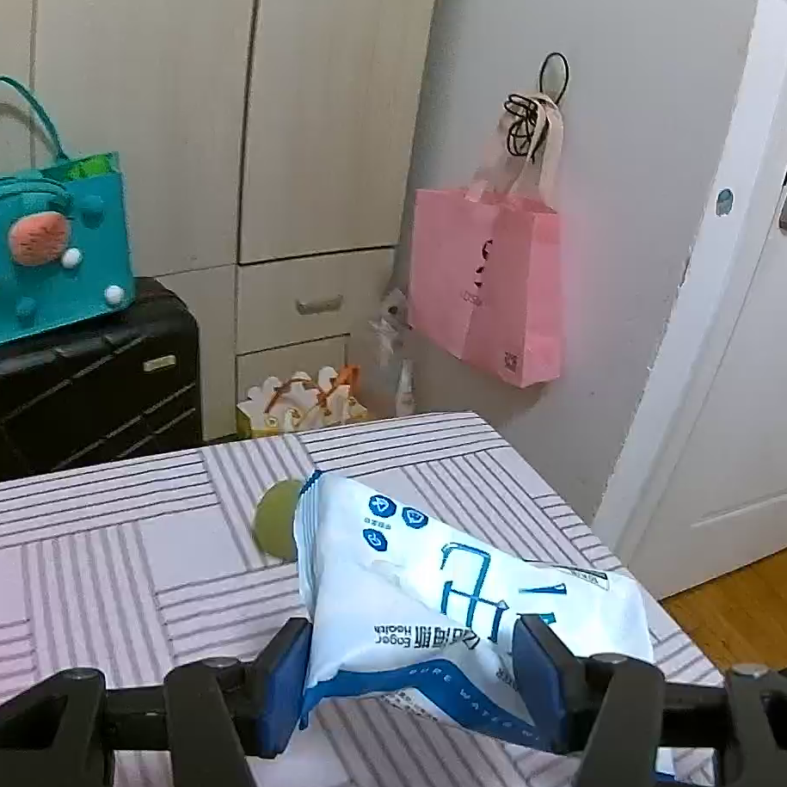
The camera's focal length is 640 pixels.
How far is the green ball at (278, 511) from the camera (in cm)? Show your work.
Physical span: about 4.5 cm
Edge pixels: (271, 557), (283, 480)
Span in the image = sqrt((283 - 271)^2 + (557 - 480)^2) = 78 px
Depth = focal length * physical span / span in the image = 640 * 4.5 / 78 = 36.9 cm
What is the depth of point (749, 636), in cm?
126.1
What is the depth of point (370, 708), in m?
0.29
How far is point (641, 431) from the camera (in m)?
0.89
